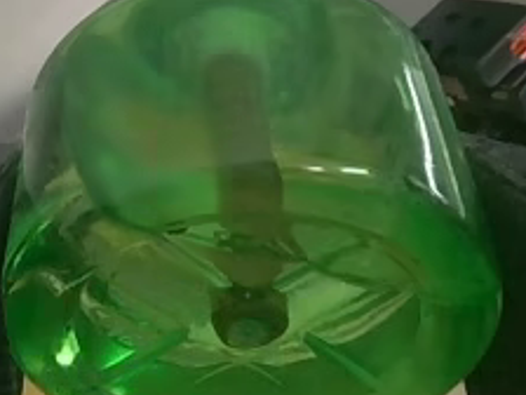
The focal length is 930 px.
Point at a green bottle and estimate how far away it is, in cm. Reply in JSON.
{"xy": [247, 255], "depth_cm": 7.6}
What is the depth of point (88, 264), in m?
0.08
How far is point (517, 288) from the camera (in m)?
0.07
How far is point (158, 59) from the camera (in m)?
0.09
